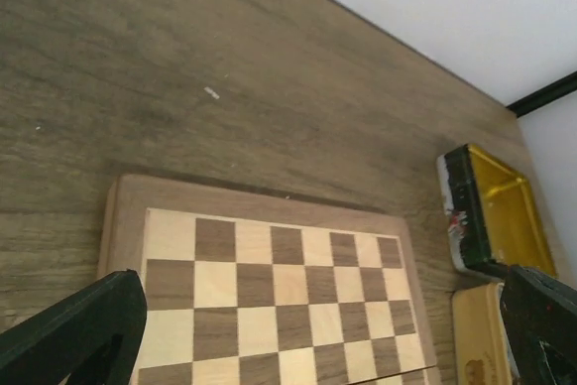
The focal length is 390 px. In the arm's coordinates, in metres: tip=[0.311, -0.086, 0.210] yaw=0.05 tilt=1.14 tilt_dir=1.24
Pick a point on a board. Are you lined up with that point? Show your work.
Board: at (263, 300)
Where the gripper would land if lowered vertically: (111, 355)
Error right in the image ≈ 0.086 m
Error up in the image ≈ 0.038 m
Image right, in the arm's axes = (cos(yaw), sin(yaw)) = (cos(0.05), sin(0.05)) = (0.999, 0.050)
Image up, in the arm's axes = (-sin(yaw), cos(yaw)) = (-0.050, 0.999)
Move = error right · image right + error up · image up = 0.086 · (0.999, 0.050) + 0.038 · (-0.050, 0.999) = (0.084, 0.042) m
Goal = tip + move = (0.311, -0.086) + (0.084, 0.042) = (0.395, -0.044) m
Length of the move = √(0.084² + 0.042²) = 0.094 m
Lined up (within 0.02 m)? 0.094 ≥ 0.02, so no
